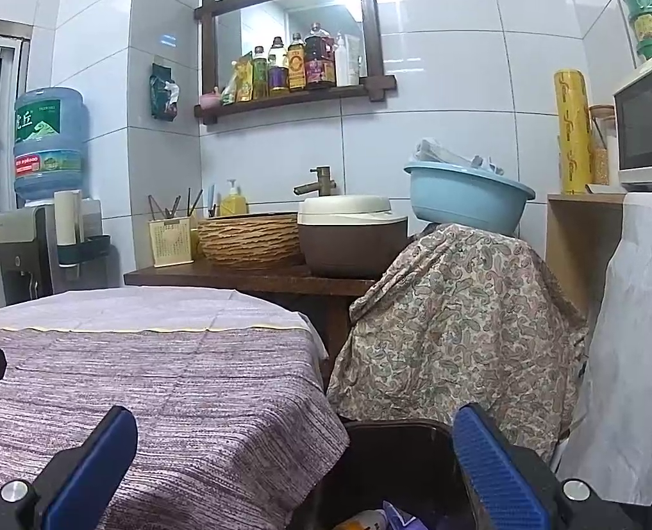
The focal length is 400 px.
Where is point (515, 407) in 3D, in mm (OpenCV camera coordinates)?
(454, 324, 811)

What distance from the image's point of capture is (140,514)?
0.222m

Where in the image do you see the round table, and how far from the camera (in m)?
(167, 394), 0.377 m

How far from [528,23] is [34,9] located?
1926 millimetres

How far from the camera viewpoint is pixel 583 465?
47.4 cm

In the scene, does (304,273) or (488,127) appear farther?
(488,127)

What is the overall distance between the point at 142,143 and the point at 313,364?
1088 mm

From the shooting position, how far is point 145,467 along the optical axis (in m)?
0.252

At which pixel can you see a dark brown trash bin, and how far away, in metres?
[455, 480], 0.480 metres

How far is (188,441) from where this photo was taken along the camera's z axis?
29.6 cm

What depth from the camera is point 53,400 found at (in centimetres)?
33.7

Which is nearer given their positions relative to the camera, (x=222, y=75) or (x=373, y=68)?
(x=373, y=68)

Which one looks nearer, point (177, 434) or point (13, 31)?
point (177, 434)

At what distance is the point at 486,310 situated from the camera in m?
0.809

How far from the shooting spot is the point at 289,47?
125.0 centimetres

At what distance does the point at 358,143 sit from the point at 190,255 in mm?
689

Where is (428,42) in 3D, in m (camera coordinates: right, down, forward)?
(0.363, -0.769, 1.176)

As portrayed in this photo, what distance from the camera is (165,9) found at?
1.218 meters

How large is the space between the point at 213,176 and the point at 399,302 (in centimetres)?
98.7
